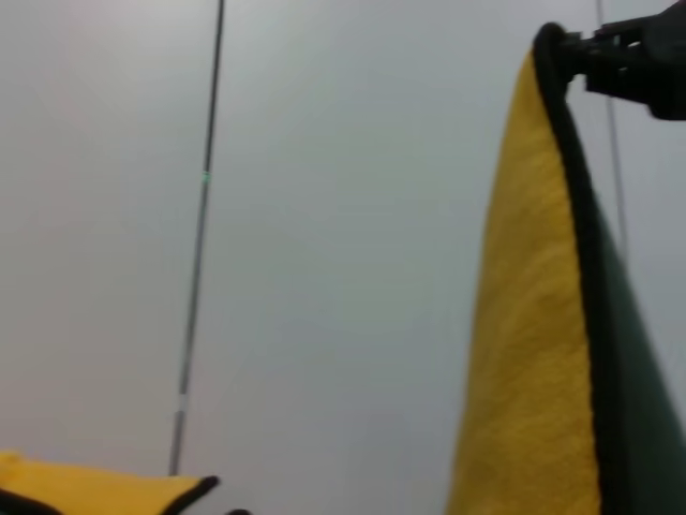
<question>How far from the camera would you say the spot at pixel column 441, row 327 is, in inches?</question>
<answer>20.5 inches.</answer>
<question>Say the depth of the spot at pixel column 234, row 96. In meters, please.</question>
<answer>0.526 meters.</answer>
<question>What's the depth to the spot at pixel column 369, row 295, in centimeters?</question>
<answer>51.2 centimeters.</answer>
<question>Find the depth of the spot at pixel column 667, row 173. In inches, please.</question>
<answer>24.9 inches.</answer>
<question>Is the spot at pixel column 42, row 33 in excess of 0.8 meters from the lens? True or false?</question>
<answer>False.</answer>
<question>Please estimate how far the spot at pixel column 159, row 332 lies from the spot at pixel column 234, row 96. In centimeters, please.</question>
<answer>19.8 centimeters.</answer>
